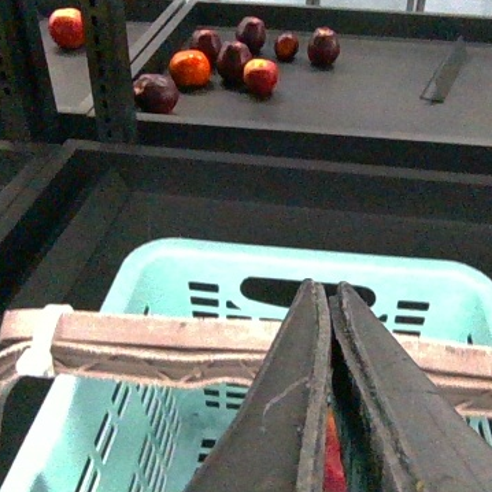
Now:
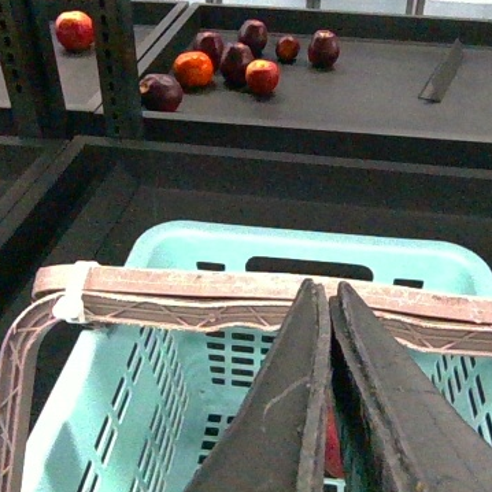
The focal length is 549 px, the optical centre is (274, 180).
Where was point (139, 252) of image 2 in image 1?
[126, 275]
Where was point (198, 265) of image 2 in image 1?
[189, 287]
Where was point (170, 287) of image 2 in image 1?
[151, 336]
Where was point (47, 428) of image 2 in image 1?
[18, 482]
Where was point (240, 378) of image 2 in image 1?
[235, 401]
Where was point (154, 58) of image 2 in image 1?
[149, 57]
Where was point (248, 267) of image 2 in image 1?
[243, 290]
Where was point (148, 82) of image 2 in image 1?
[143, 83]
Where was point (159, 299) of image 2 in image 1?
[138, 350]
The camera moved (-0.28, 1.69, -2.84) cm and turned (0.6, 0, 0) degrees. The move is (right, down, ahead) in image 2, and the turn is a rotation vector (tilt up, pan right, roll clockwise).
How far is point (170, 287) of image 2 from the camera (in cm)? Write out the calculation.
Match in image 1: (151, 336)
Lens distortion: small
Without the rotation = (151, 336) rotated by (-0.6, 0, 0) degrees = (151, 342)
Parallax in y = 342 - 287 = 55 px
Pixels from centre = 342 - 180 = 162 px
Depth = (focal length * move down - pixels from centre * move ahead) / parallax = (549 * 1.69 - 162 * (-2.84)) / 55 = (927.81 - (-460.08)) / 55 = 1387.89 / 55 = 25.2 cm
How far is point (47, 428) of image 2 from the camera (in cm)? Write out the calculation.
Match in image 1: (18, 482)
Lens distortion: small
Without the rotation = (18, 482) rotated by (-0.6, 0, 0) degrees = (17, 490)
Parallax in y = 490 - 428 = 62 px
Pixels from centre = 490 - 180 = 310 px
Depth = (focal length * move down - pixels from centre * move ahead) / parallax = (549 * 1.69 - 310 * (-2.84)) / 62 = (927.81 - (-880.4)) / 62 = 1808.21 / 62 = 29.2 cm
